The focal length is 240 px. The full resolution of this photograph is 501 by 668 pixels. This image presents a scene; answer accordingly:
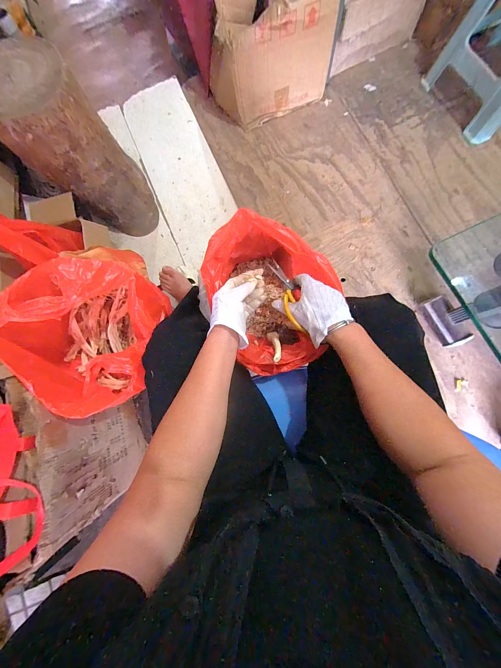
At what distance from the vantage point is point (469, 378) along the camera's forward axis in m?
0.787

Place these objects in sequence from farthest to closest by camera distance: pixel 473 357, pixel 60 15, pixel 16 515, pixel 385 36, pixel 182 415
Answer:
pixel 60 15 → pixel 385 36 → pixel 473 357 → pixel 16 515 → pixel 182 415

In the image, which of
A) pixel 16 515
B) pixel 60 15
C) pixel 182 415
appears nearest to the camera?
pixel 182 415

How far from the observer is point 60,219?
781 millimetres

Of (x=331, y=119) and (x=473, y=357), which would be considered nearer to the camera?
(x=473, y=357)

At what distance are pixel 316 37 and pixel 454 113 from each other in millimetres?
595

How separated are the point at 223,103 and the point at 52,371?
1.145 meters

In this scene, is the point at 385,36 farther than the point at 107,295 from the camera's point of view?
Yes

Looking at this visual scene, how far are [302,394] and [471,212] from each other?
95.0 cm

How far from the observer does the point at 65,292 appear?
36.3 cm

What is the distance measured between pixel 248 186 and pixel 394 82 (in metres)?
0.705

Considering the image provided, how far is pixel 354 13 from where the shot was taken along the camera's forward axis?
811mm

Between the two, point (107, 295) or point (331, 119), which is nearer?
point (107, 295)

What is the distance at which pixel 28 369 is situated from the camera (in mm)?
473

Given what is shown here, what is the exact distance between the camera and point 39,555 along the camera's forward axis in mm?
439

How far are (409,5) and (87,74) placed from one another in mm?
1479

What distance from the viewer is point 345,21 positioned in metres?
0.823

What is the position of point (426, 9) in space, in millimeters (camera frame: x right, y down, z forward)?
(641, -1183, 888)

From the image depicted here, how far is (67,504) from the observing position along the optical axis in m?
0.499

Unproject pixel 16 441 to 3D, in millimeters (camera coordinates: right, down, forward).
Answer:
(-450, 208, 470)

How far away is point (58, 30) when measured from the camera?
134.8 cm

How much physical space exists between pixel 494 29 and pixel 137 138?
1431mm

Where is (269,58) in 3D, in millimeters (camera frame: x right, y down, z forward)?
(62, -899, 795)
